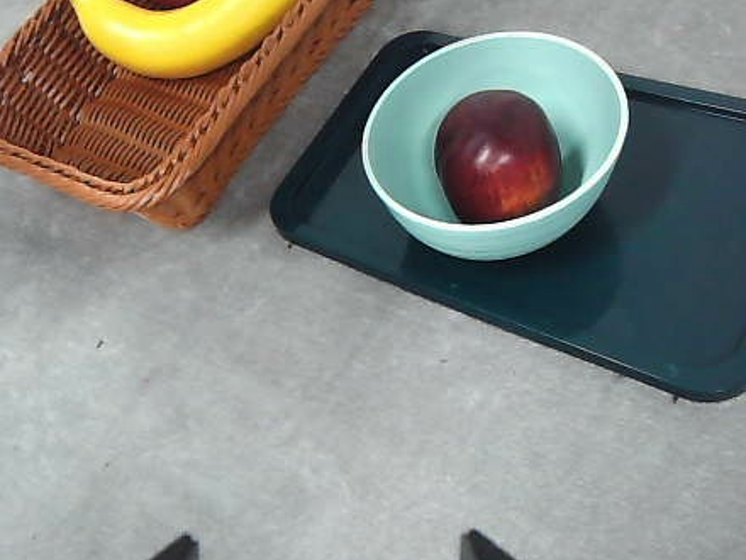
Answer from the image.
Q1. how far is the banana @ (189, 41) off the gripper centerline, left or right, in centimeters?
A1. 8.4 cm left.

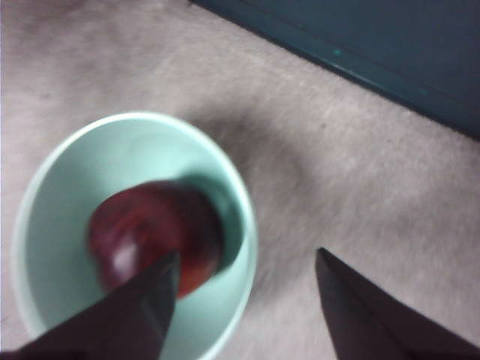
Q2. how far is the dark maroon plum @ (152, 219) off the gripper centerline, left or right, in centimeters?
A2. 4.2 cm left.

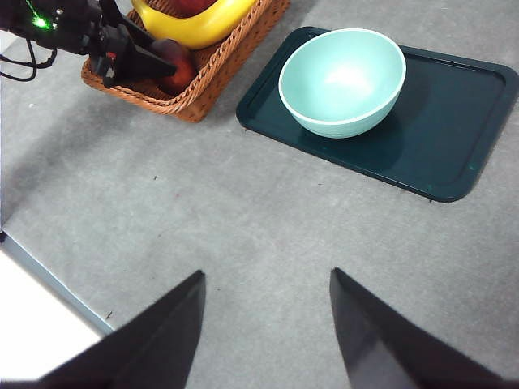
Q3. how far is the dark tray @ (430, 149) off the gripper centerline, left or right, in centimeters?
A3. 15.6 cm right.

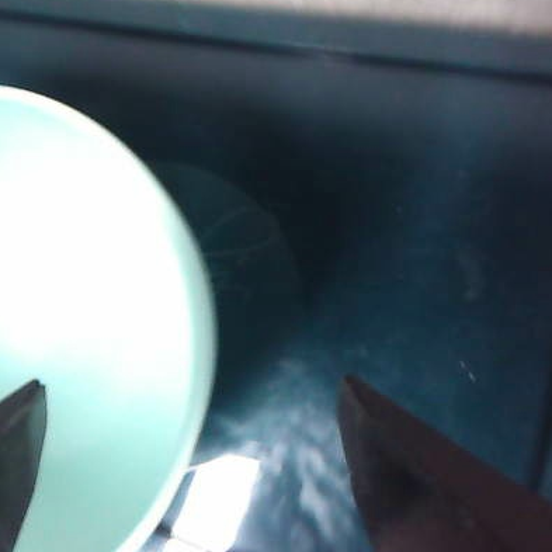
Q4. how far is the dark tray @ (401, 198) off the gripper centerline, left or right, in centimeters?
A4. 5.6 cm right.

